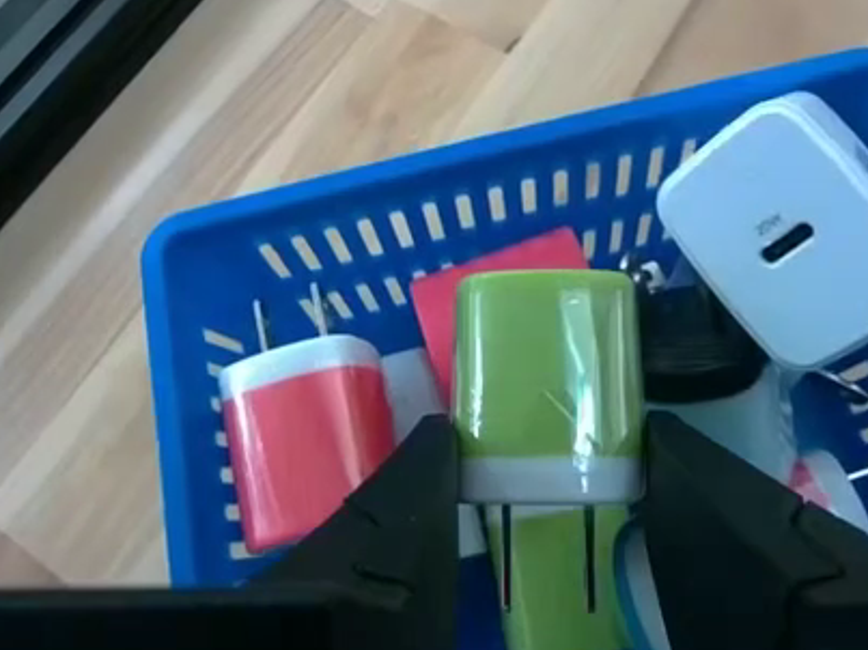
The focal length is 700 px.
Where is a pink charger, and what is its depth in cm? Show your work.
Pixel: (304, 418)
Opposite edges: (227, 429), (386, 402)
Apparent span = √((386 - 227)² + (429 - 402)²) = 161 px
Actual span ≈ 2.7 cm
Depth = focal length × actual span / apparent span = 700 × 2.7 / 161 = 11.7 cm
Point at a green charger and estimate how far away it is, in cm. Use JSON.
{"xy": [543, 403], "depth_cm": 9.5}
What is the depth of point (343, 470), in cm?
11.8
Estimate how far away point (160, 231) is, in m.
0.125
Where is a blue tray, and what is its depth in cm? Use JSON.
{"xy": [207, 276], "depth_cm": 12.9}
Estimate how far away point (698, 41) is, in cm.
20.2
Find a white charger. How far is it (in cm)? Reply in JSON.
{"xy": [795, 242], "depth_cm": 10.4}
